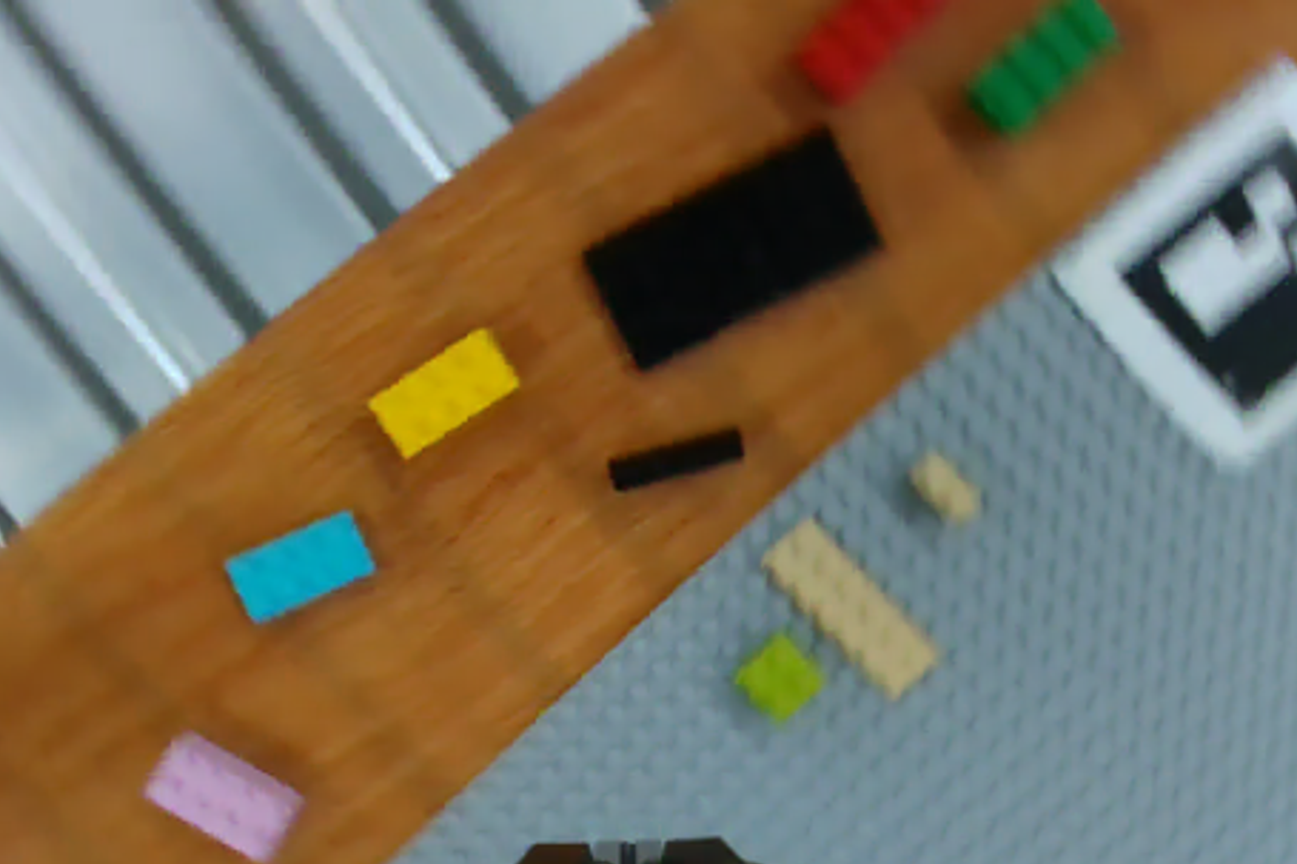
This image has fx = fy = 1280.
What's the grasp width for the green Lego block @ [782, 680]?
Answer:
1.7cm
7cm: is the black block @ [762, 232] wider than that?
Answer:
no
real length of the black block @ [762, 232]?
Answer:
6.3cm
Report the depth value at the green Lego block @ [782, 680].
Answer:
30.8cm
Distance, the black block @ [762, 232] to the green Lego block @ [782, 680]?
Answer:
10.5cm
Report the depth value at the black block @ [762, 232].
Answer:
29.7cm
